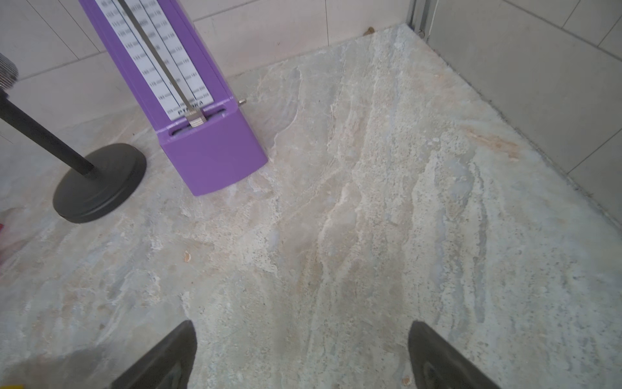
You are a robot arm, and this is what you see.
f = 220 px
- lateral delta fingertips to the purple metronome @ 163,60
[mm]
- The side offset from the fingertips to the purple metronome @ 163,60 works out to 116 mm to the left.
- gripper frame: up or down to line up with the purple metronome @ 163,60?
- In gripper coordinates, pointing straight at the purple metronome @ 163,60 requires the gripper to move up.
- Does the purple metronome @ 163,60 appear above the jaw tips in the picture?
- Yes.
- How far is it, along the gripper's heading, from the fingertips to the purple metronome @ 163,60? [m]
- Moving straight along its axis, the tool tip reaches the level of the purple metronome @ 163,60 after 0.148 m.
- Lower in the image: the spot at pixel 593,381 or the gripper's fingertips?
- In the image, the spot at pixel 593,381 appears lower than the gripper's fingertips.
